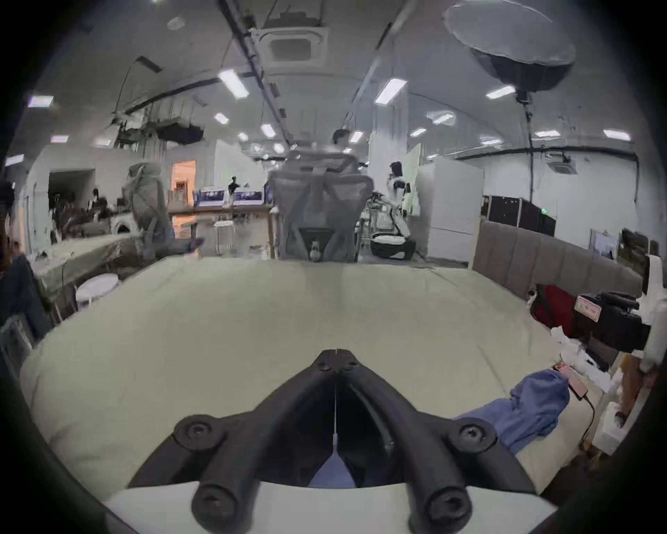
the surface at (346,280) camera distance	2.8ft
the surface at (209,168) camera distance	17.2ft
the surface at (452,247) camera distance	9.9ft
the surface at (412,118) camera distance	17.6ft
the surface at (385,201) camera distance	9.2ft
the surface at (388,361) camera distance	1.3ft
estimated depth of the surface at (196,371)	1.0ft
the surface at (385,201) ↔ the surface at (196,371) distance	9.7ft
